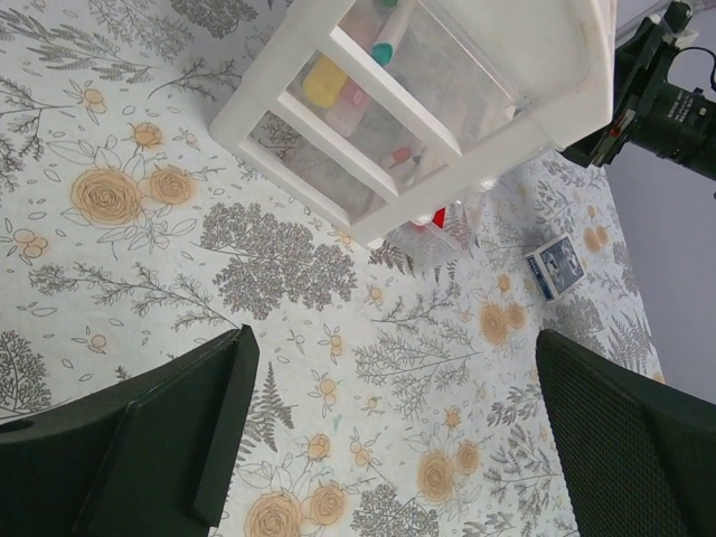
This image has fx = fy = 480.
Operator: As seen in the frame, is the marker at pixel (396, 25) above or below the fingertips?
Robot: Above.
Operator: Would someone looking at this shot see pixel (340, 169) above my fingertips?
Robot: Yes.
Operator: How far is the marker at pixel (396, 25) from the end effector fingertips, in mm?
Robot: 196 mm.
